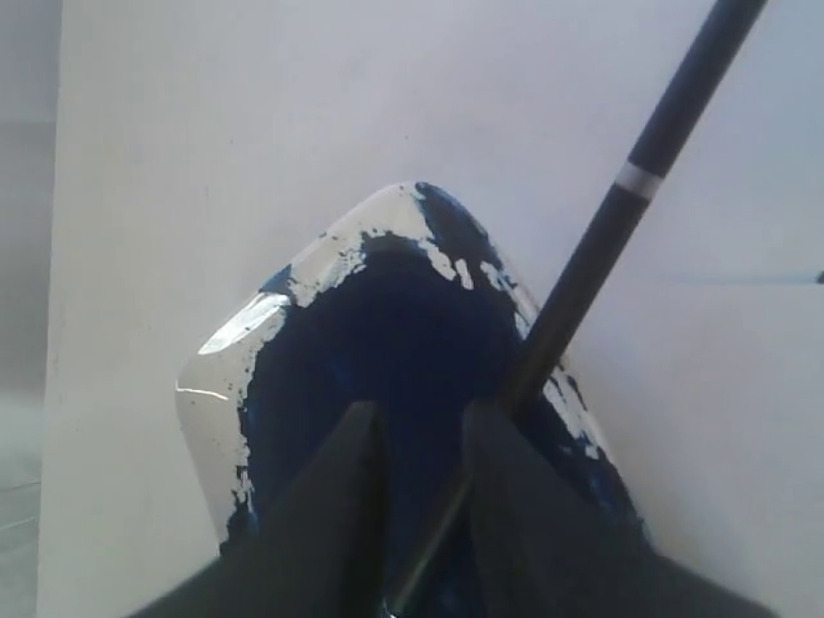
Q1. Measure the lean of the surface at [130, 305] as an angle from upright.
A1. 90 deg

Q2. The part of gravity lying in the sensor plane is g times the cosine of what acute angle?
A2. 45 deg

